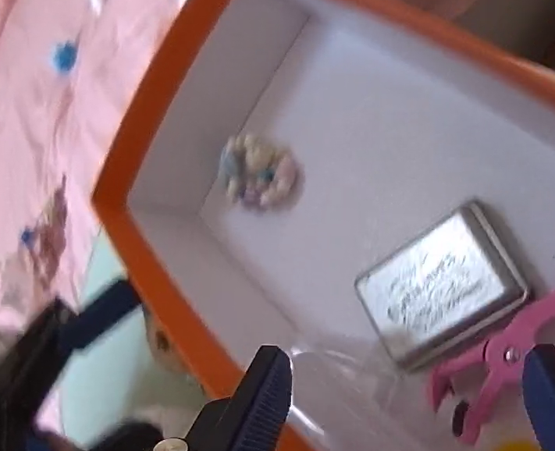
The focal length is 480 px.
How far is pixel [375, 257] from pixel [347, 178] in inches? Answer: approx. 1.4 in
What's the camera depth reading for pixel [347, 178] in inches? Answer: approx. 7.8 in
Please report the distance between the lens and pixel [44, 449]. (in inches) Answer: approx. 8.7 in
Quick one: pixel [375, 257] or pixel [12, 292], which is farther out from the camera? Answer: pixel [12, 292]
Of pixel [243, 414] and pixel [486, 3], which sits deeper in the scene? Answer: pixel [486, 3]
